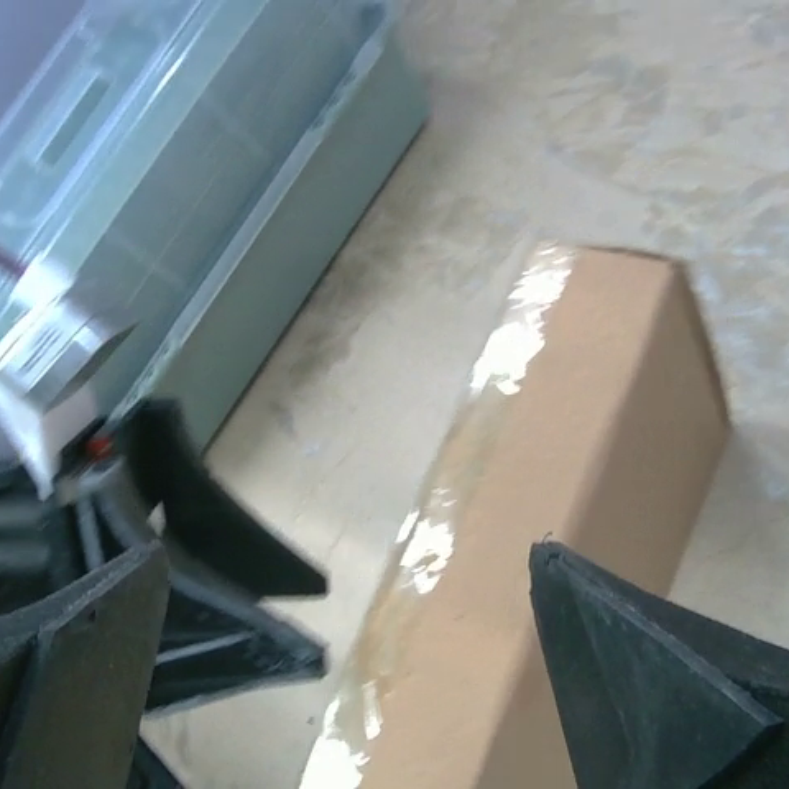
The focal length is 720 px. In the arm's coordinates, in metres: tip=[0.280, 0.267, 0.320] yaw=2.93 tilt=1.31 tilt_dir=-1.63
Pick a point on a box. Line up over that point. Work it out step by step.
Box: pixel (574, 464)
Spot straight below the gripper: (628, 665)
Error right in the image ≈ 0.022 m (as if seen from straight overhead; perspective puts the point's pixel left of the landing spot)
Error up in the image ≈ 0.054 m
Image right, in the arm's axes = (cos(yaw), sin(yaw)) = (cos(2.93), sin(2.93)) = (-0.978, 0.210)
Image up, in the arm's axes = (-sin(yaw), cos(yaw)) = (-0.210, -0.978)
Move = error right · image right + error up · image up = 0.022 · (-0.978, 0.210) + 0.054 · (-0.210, -0.978) = (-0.033, -0.048) m
Goal = tip + move = (0.280, 0.267) + (-0.033, -0.048) = (0.247, 0.219) m
Distance to move = √((-0.033)² + (-0.048)²) = 0.058 m
Lined up before the move (within 0.02 m)? 0.058 ≥ 0.02, so no
